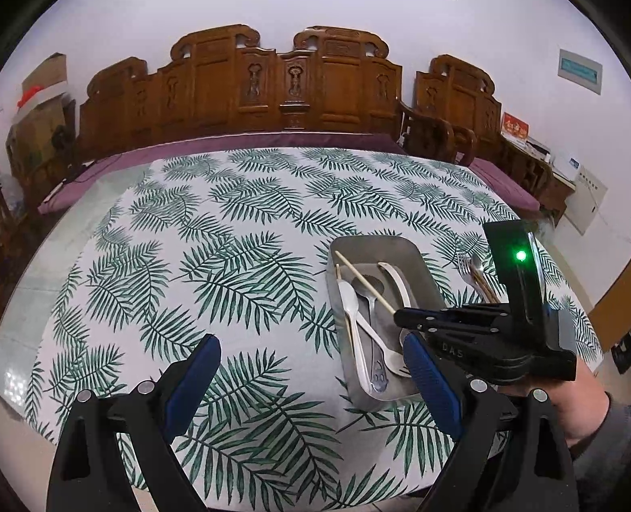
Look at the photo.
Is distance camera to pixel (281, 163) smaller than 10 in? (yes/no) No
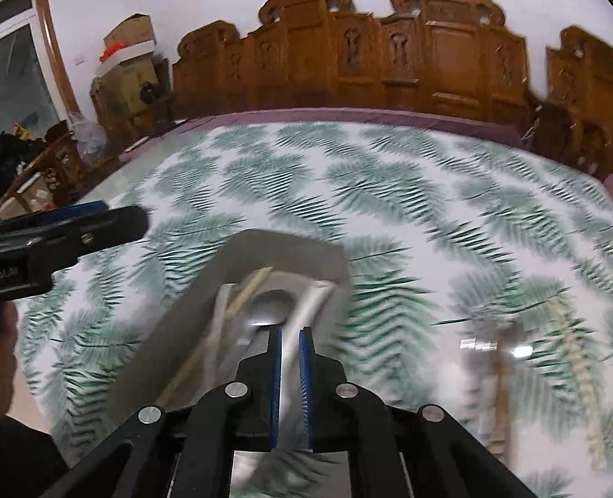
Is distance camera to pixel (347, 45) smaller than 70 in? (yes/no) Yes
